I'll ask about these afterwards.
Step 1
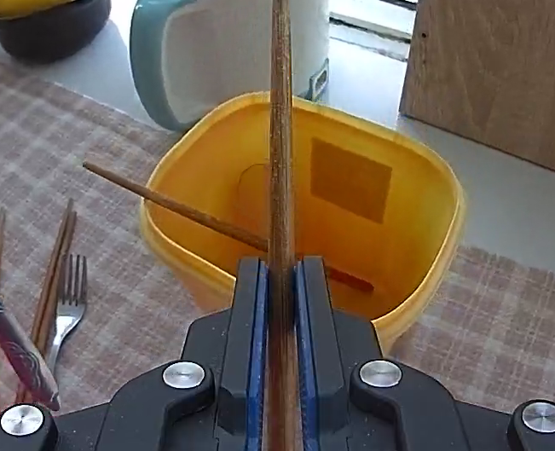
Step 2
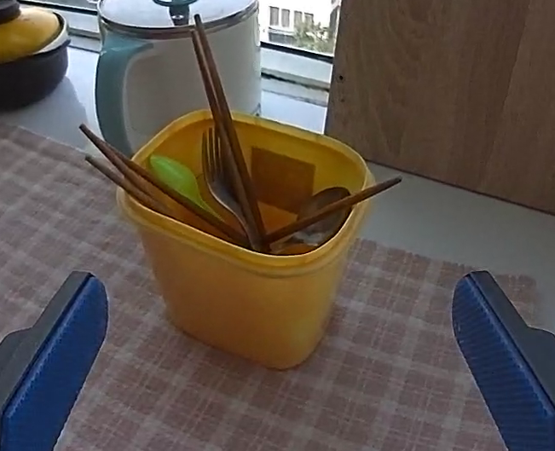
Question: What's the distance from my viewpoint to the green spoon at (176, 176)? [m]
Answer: 0.344

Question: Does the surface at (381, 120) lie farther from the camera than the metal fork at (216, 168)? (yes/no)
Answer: yes

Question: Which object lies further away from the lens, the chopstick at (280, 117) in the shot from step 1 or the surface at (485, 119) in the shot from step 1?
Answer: surface at (485, 119) in the shot from step 1

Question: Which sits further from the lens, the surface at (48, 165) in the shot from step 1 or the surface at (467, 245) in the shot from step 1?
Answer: surface at (48, 165) in the shot from step 1

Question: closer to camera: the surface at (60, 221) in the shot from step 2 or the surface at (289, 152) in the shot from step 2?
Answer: surface at (289, 152) in the shot from step 2

